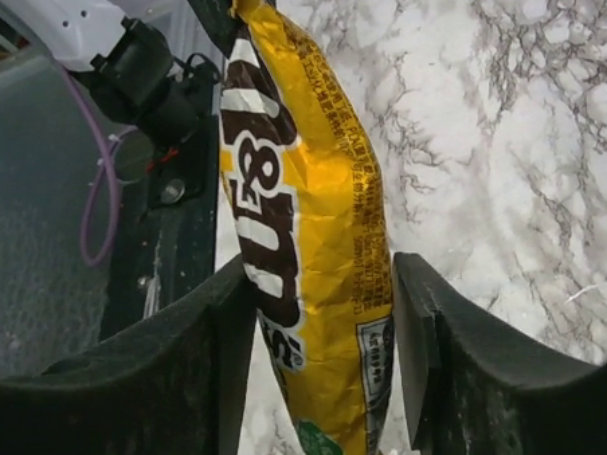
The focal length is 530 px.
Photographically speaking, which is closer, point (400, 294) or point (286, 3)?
point (400, 294)

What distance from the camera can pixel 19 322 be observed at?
1.965ft

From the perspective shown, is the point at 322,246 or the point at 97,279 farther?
the point at 97,279

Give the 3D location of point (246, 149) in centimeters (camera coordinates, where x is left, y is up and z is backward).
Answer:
(1.2, 1.7, -11.4)

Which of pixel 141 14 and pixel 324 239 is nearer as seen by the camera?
pixel 324 239

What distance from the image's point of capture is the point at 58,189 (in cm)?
68.1

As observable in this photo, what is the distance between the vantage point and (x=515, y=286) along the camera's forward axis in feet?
1.23

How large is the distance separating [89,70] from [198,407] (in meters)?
0.47

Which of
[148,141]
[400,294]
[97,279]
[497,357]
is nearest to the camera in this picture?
[497,357]

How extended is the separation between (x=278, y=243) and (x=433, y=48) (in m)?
0.46

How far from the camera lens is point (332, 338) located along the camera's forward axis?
0.384 ft

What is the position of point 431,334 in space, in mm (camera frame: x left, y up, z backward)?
(-23, -19, -94)

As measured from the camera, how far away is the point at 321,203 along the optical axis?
4.13 inches

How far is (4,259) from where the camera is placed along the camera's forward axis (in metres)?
0.66

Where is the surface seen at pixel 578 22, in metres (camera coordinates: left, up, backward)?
(-0.250, 0.187, -0.449)

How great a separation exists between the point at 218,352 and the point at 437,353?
0.04 meters

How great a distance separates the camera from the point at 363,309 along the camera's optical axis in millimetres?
116

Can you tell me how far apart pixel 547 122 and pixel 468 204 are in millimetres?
97

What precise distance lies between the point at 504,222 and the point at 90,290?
418mm

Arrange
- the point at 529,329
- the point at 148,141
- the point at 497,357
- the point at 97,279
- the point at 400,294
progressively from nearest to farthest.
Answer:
1. the point at 497,357
2. the point at 400,294
3. the point at 529,329
4. the point at 97,279
5. the point at 148,141

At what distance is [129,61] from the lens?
501mm

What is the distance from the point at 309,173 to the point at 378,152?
0.39 m

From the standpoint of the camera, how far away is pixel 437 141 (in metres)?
0.46
